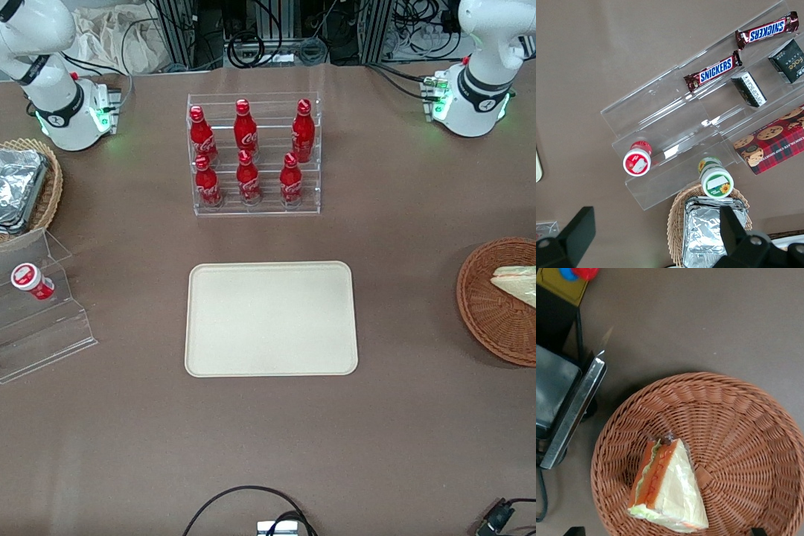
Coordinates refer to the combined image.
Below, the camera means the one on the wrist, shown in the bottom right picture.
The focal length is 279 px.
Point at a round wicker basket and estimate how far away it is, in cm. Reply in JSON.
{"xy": [760, 454], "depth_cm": 39.5}
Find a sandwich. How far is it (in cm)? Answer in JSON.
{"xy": [666, 493], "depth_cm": 31.5}
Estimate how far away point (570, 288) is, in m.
0.328
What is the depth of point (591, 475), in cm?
37.5
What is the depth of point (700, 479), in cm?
40.1
